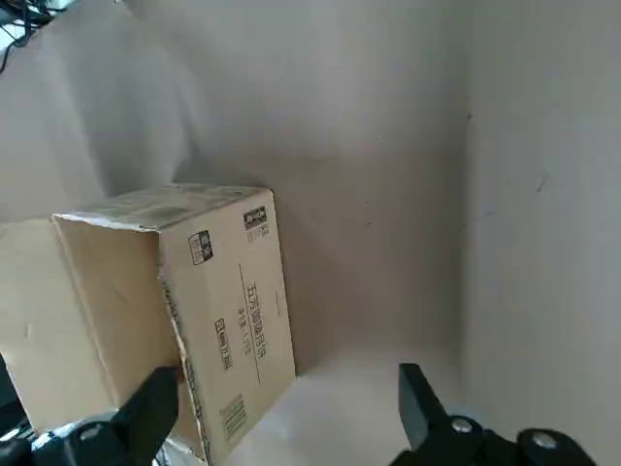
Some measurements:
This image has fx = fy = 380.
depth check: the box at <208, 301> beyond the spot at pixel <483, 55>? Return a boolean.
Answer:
True
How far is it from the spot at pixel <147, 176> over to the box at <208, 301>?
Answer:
Around 350 millimeters, point to point.
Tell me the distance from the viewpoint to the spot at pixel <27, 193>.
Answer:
The spot at pixel <27, 193> sits about 990 millimeters away.
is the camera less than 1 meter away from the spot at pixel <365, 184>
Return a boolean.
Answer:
True
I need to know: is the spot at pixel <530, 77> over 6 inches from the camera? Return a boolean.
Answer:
True
